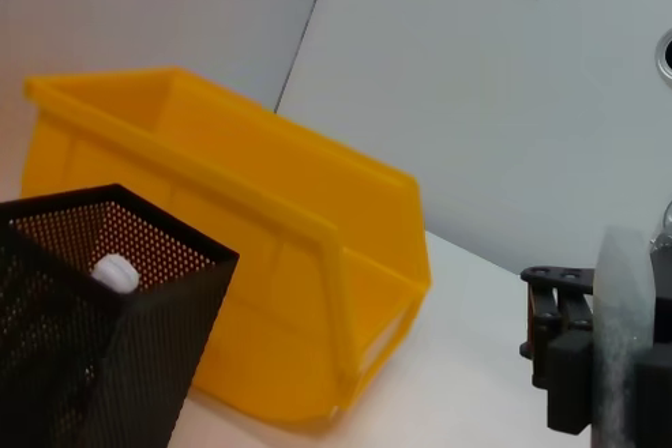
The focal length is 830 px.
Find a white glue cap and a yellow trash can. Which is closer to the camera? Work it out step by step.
White glue cap: pixel (113, 271), depth ≈ 29.6 cm
Yellow trash can: pixel (322, 224), depth ≈ 39.5 cm
Depths: 29.6 < 39.5
Answer: white glue cap
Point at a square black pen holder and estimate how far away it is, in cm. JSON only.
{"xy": [98, 361], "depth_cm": 29.4}
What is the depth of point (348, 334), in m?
0.41
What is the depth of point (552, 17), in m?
0.80
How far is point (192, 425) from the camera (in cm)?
41.2
